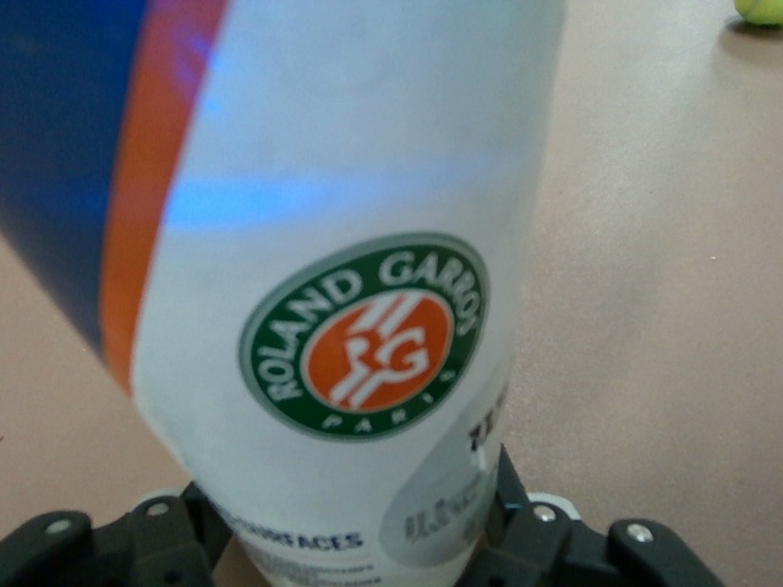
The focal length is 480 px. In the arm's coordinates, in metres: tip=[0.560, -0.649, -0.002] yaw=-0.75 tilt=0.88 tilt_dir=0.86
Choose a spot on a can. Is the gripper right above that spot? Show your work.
Can: at (356, 268)
Where the gripper would land: (365, 477)
Gap right in the picture ≈ 0.013 m
Gap up in the picture ≈ -0.024 m, after correcting for the viewing angle (in raw pixels, the point is above the landing spot)
Picture right, in the arm's axes = (cos(yaw), sin(yaw)) = (cos(-0.75), sin(-0.75)) = (0.732, -0.682)
Picture up, in the arm's axes = (-sin(yaw), cos(yaw)) = (0.682, 0.732)
Move = gap right × picture right + gap up × picture up = 0.013 × (0.732, -0.682) + (-0.024) × (0.682, 0.732) = (-0.007, -0.026) m
New position = tip + move = (0.560, -0.649) + (-0.007, -0.026) = (0.553, -0.675) m
Distance to move = √((-0.007)² + (-0.026)²) = 0.027 m
Lined up (within 0.02 m)? 0.027 ≥ 0.02, so no
